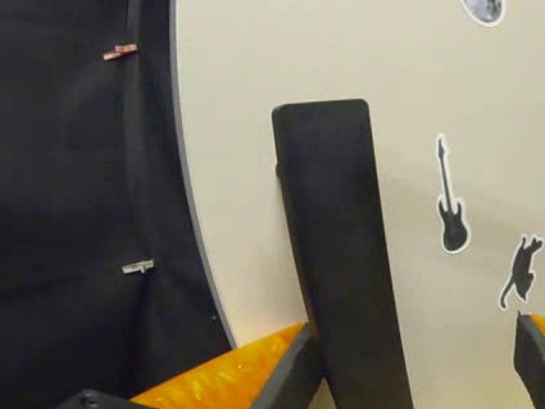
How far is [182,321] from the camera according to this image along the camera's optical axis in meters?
1.20

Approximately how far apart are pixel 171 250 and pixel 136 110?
0.46m

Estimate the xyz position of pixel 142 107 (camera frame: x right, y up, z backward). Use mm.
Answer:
(-397, 304, -1175)

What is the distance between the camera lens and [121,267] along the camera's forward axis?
1124 millimetres

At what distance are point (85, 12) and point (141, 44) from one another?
0.23m

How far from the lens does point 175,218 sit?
1.17 metres

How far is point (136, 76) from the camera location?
1.17m

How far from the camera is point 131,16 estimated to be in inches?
45.95

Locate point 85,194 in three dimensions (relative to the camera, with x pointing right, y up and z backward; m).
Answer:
(-0.516, 0.013, -1.063)

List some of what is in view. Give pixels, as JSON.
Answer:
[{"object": "white cabinet door", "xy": [376, 58]}, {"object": "long black handle", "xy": [344, 262]}]

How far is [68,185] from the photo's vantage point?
1023 mm

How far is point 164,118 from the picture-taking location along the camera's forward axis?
45.38 inches

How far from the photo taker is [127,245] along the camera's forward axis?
114.6 cm

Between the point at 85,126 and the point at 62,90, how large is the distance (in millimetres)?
130

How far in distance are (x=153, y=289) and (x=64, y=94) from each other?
0.65 m
